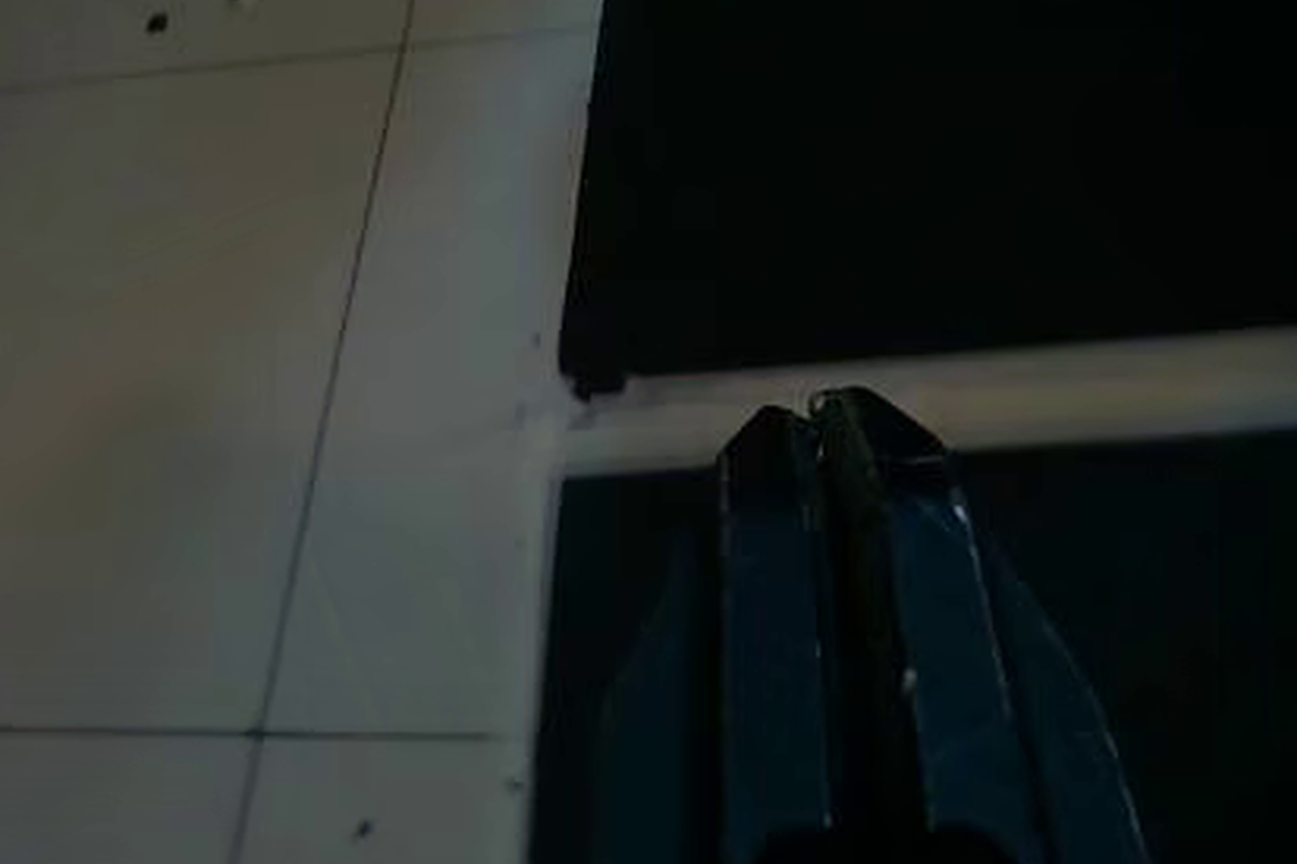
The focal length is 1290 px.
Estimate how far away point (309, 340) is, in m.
0.923
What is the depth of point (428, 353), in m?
0.902
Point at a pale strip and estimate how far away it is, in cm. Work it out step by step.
Pixel: (1122, 381)
Endpoints: (1134, 343), (1141, 437)
Size in the image = √((1141 − 1134)² + (437 − 343)²) = 94 px
Real size ≈ 6.2 cm
Depth = focal length × real size / size in the image = 1290 × 6.2 / 94 = 85.1 cm
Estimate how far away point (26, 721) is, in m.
0.828
